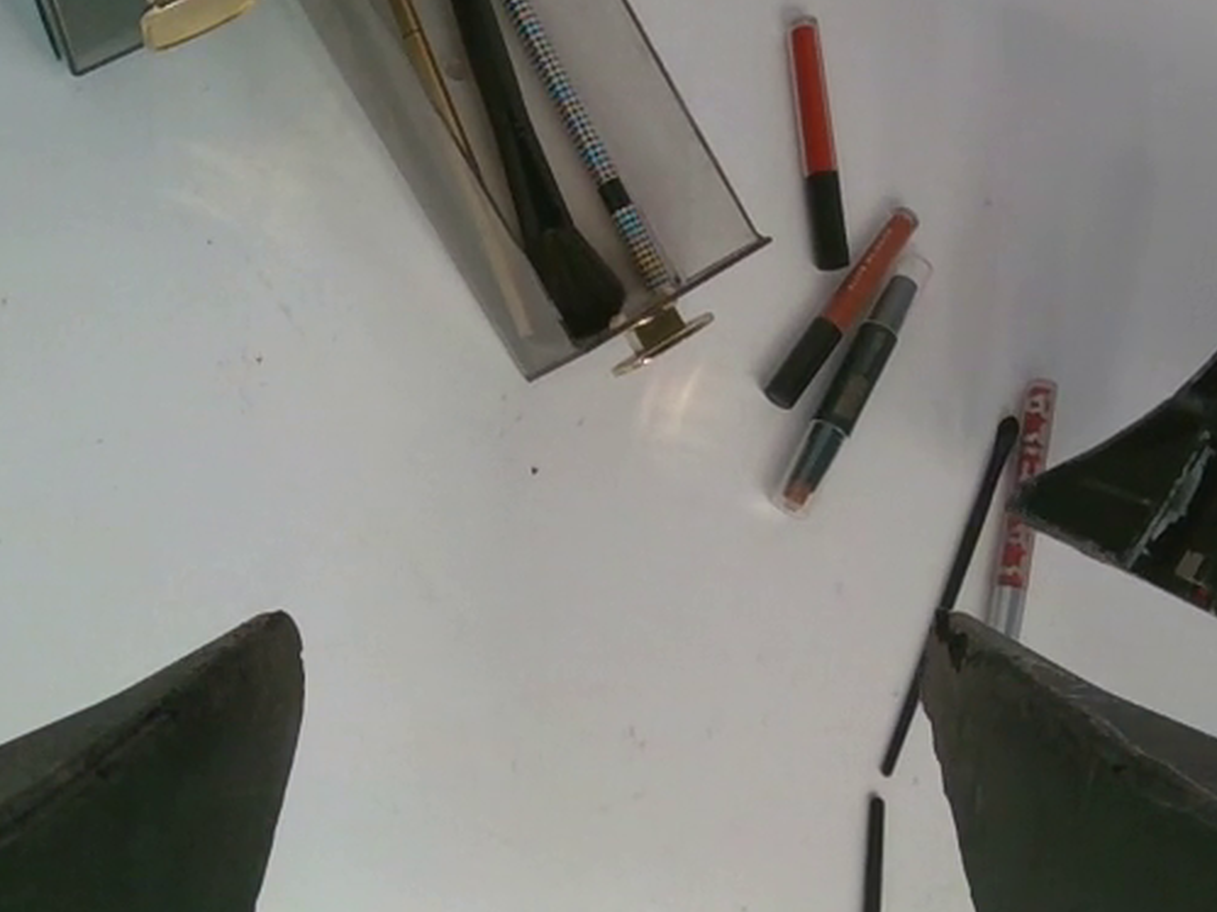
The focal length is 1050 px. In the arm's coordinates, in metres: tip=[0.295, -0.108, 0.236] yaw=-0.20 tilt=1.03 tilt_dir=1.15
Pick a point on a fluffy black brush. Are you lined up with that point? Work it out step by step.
Fluffy black brush: pixel (584, 288)
Going straight down, the gripper lands at: (389, 633)
Gap right in the image ≈ 0.065 m
Gap up in the image ≈ 0.124 m
Image right, in the arm's axes = (cos(yaw), sin(yaw)) = (cos(-0.20), sin(-0.20)) = (0.980, -0.199)
Image up, in the arm's axes = (-sin(yaw), cos(yaw)) = (0.199, 0.980)
Move = gap right · image right + gap up · image up = 0.065 · (0.980, -0.199) + 0.124 · (0.199, 0.980) = (0.088, 0.109) m
Target = tip + move = (0.295, -0.108) + (0.088, 0.109) = (0.383, 0.001) m
Length of the move = √(0.088² + 0.109²) = 0.140 m
Lined up (within 0.02 m)? 0.140 ≥ 0.02, so no
